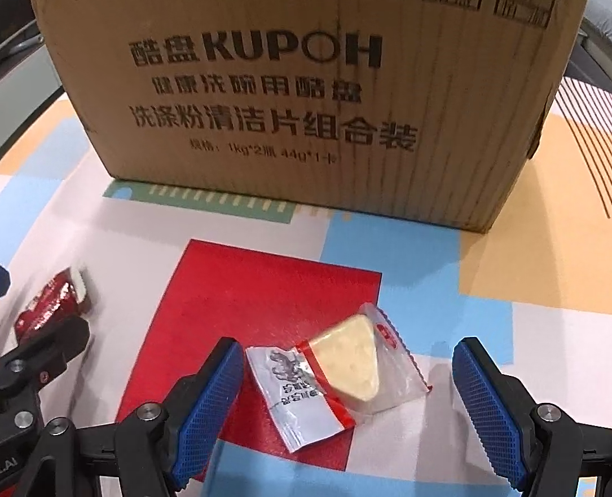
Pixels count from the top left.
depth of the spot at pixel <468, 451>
About 4.1 in.
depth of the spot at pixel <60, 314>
About 5.4 in.
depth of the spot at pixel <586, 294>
About 5.2 in.
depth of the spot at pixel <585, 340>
About 4.7 in.
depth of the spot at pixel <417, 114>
About 4.4 in.
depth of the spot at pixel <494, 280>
About 5.6 in.
